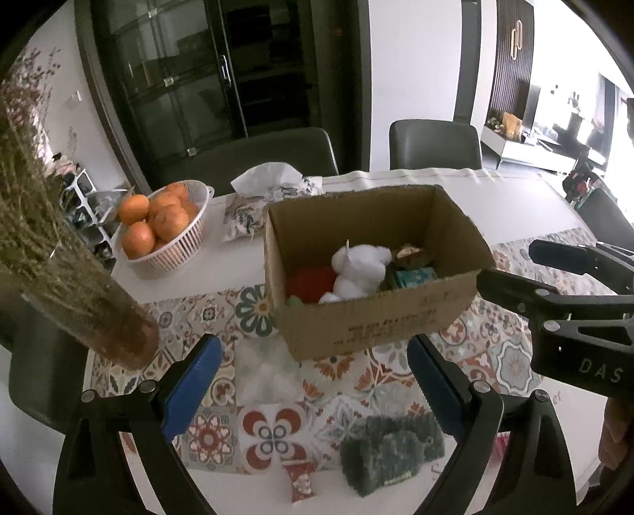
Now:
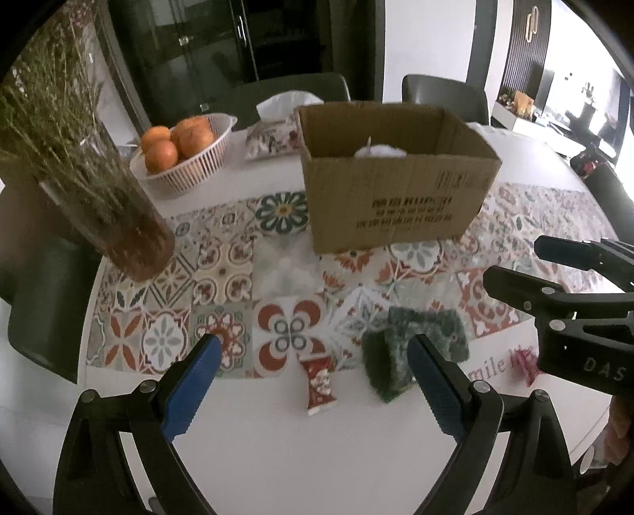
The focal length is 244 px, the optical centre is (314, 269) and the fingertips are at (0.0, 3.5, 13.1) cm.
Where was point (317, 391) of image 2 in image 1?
[299, 491]
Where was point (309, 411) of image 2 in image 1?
[293, 503]
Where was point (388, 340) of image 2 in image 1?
[363, 452]
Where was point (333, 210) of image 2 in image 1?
[307, 338]
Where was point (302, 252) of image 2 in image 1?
[282, 358]
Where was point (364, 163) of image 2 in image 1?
[335, 306]
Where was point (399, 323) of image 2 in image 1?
[375, 435]
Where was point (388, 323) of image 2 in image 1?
[365, 432]
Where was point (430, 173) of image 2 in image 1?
[411, 299]
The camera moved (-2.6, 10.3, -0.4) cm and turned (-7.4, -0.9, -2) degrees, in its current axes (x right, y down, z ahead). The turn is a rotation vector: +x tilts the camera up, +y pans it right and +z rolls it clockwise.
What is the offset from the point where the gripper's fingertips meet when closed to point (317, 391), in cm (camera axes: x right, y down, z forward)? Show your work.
Same point in image 1: (299, 491)
Lens distortion: too large to triangulate
Estimated depth ≈ 23.0 cm
Right of the camera ≈ 0.4 cm
Down from the camera ≈ 12.6 cm
Offset = (right, down, depth) - fingertips = (0.4, 12.6, 23.0) - (0.0, 3.5, 13.1) = (0.4, 9.1, 9.9) cm
Between the fingers? no
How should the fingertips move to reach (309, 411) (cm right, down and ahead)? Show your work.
Same point in image 1: (293, 503)
Lens distortion: too large to triangulate
Estimated depth ≈ 22.6 cm
Right of the camera ≈ -0.5 cm
Down from the camera ≈ 15.0 cm
Offset = (right, down, depth) - fingertips = (-0.5, 15.0, 22.6) - (0.0, 3.5, 13.1) = (-0.5, 11.5, 9.5) cm
Between the fingers? no
